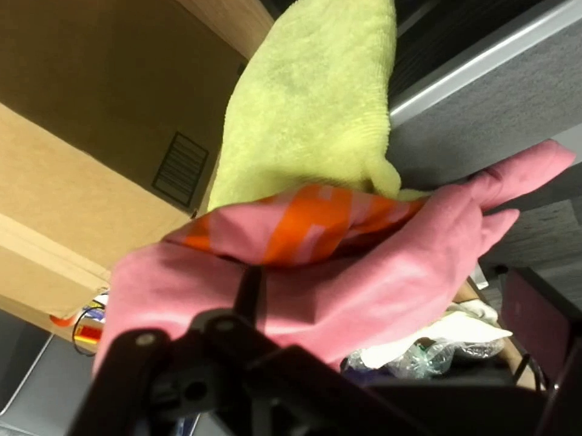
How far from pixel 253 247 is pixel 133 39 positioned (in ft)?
1.143

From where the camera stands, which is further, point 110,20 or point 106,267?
point 106,267

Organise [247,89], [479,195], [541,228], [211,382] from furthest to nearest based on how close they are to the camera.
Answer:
1. [541,228]
2. [247,89]
3. [479,195]
4. [211,382]

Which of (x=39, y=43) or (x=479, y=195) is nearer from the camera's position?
(x=479, y=195)

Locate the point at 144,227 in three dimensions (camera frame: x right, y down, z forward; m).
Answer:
(-0.139, 0.009, 0.425)

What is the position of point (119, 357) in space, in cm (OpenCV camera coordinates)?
(-3.9, 3.2, 10.1)

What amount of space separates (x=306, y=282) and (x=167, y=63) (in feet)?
1.191

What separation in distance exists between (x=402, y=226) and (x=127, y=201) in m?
0.280

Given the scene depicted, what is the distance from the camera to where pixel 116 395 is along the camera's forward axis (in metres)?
0.089

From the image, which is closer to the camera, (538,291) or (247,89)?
(538,291)

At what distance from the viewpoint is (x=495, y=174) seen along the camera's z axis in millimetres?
245

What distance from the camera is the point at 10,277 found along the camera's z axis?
21.65 inches

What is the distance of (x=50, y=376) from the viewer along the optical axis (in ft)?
4.868

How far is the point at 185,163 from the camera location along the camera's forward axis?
0.426m

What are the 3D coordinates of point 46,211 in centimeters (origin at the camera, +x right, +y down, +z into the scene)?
(-23.0, -0.6, 42.6)

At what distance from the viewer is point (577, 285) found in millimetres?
1951

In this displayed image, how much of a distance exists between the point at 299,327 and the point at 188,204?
26.0 centimetres

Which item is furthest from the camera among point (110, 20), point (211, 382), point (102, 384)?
point (110, 20)

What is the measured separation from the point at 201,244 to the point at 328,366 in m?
0.112

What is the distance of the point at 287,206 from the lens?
0.198 metres

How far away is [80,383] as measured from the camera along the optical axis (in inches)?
60.61

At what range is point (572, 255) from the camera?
1.812 meters

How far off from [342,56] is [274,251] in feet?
0.378
